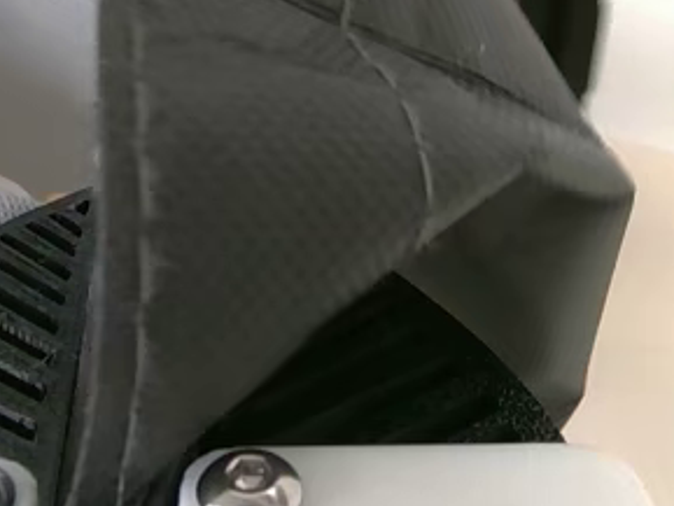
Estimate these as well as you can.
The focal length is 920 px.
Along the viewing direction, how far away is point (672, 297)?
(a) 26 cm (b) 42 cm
b
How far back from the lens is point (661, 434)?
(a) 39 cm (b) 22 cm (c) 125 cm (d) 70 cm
a
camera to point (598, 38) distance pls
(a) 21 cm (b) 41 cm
b
